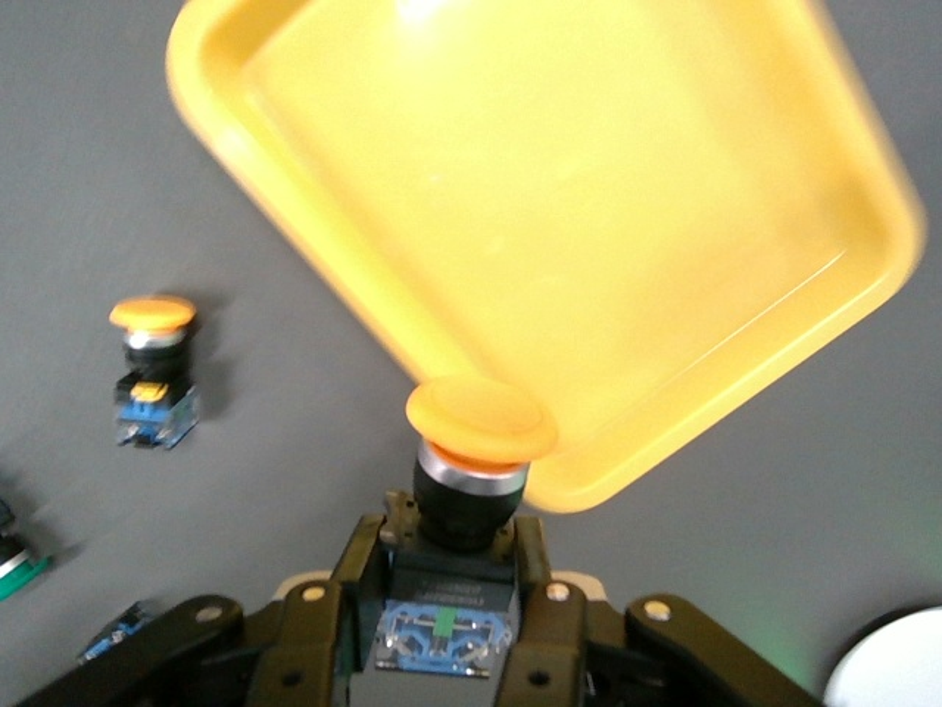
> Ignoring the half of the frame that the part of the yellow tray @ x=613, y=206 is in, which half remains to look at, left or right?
left
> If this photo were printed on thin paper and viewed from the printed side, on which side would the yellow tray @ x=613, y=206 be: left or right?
right
